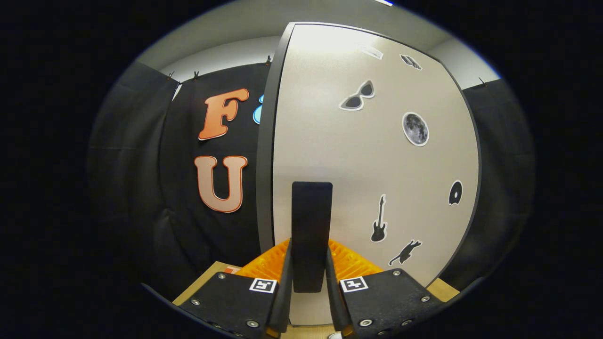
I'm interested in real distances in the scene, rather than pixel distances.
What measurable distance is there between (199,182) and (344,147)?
0.738 metres

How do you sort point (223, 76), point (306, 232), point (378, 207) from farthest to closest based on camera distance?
point (223, 76) → point (378, 207) → point (306, 232)

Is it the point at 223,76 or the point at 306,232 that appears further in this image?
the point at 223,76

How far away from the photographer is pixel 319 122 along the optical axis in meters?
0.144

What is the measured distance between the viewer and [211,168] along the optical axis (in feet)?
2.047

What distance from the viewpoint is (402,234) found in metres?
0.153

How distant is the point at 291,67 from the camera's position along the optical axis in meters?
0.139

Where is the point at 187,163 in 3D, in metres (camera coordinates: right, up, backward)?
(-0.607, 0.071, -0.618)

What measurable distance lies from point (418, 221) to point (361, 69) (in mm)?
233

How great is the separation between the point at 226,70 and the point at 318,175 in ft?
3.181

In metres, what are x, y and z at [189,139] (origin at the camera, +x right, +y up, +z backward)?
(-0.602, 0.215, -0.612)

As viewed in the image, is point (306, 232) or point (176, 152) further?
point (176, 152)

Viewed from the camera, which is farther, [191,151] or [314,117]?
[191,151]

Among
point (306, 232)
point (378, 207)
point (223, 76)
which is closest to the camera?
point (306, 232)

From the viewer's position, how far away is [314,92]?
141 mm

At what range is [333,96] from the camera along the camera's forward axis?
14.1cm

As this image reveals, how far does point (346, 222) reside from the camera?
15.2 cm

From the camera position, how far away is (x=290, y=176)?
0.481 ft

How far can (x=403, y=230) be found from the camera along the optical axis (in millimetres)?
152

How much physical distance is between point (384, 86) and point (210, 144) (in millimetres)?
727

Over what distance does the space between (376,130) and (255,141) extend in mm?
572

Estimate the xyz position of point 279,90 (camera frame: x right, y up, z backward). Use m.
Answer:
(-0.029, 0.106, -0.141)

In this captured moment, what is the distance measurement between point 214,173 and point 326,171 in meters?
0.652
